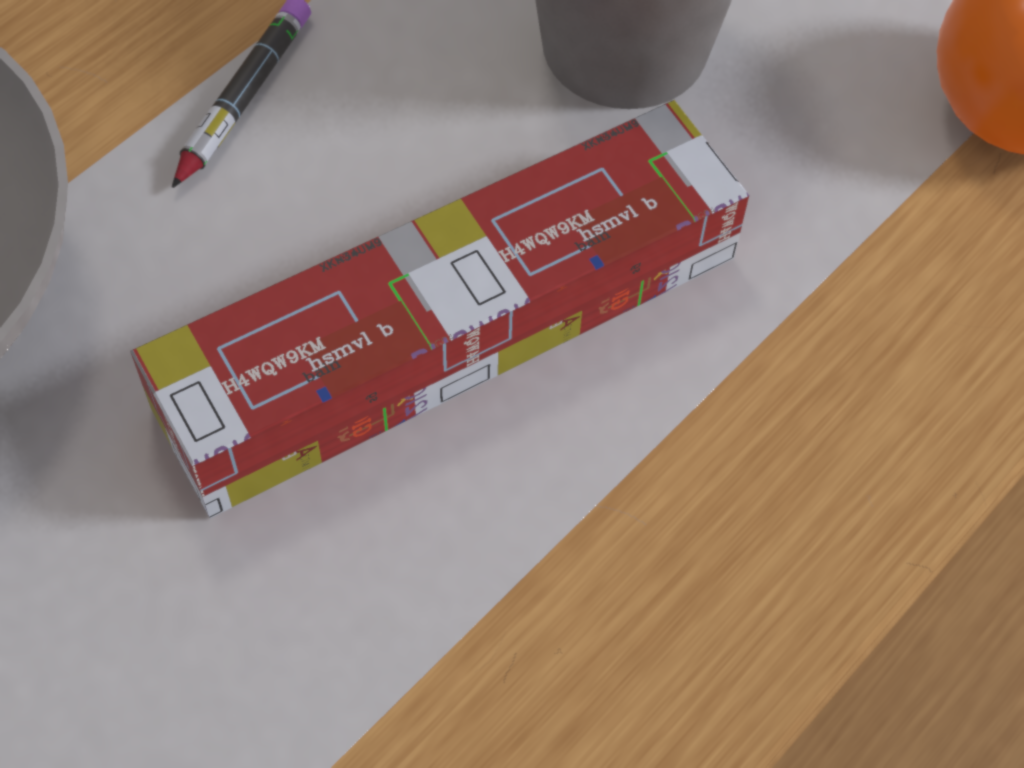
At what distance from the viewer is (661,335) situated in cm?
57.2

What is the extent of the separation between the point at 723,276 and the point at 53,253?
0.226 metres

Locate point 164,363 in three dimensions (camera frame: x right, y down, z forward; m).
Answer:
(-0.108, -0.006, 0.518)

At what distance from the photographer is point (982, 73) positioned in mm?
571

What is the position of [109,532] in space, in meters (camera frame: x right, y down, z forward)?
(-0.128, 0.047, 0.533)

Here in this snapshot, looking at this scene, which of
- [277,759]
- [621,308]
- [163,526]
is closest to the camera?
[277,759]

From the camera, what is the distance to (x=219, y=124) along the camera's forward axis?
0.601 m

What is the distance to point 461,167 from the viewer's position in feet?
1.985

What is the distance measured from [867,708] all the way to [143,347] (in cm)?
108.4

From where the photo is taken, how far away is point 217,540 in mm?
532

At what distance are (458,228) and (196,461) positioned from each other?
115 mm

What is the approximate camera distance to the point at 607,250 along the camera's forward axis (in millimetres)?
541

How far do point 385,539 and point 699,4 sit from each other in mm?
208

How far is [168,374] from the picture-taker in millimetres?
516

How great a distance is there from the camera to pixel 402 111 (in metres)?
0.617

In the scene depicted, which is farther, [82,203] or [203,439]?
[82,203]

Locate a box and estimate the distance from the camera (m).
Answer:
(439, 305), 0.530 m

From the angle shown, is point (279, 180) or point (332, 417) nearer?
point (332, 417)
